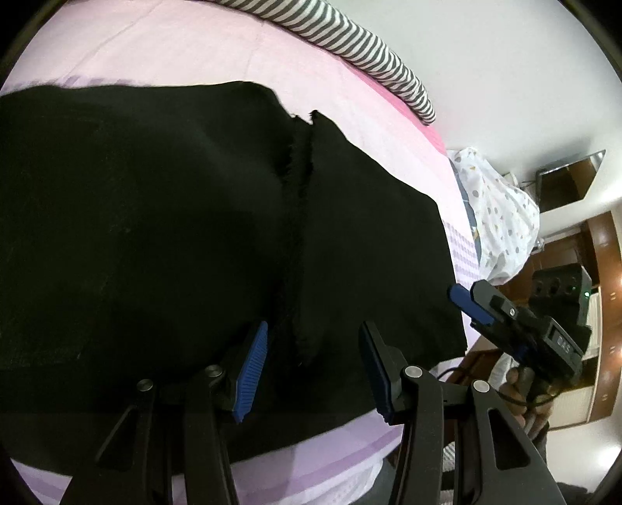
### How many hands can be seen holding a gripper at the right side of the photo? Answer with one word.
One

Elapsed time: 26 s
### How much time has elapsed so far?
26 seconds

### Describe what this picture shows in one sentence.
A wide-angle view over a bed with a pink and lilac cover, where a large piece of black fabric is spread out in front of black gripper jaws, with a hand holding another gripper at the right.

### Which one is farther, camera-wise: pixel (459,84) or the black pants at (175,233)?
pixel (459,84)

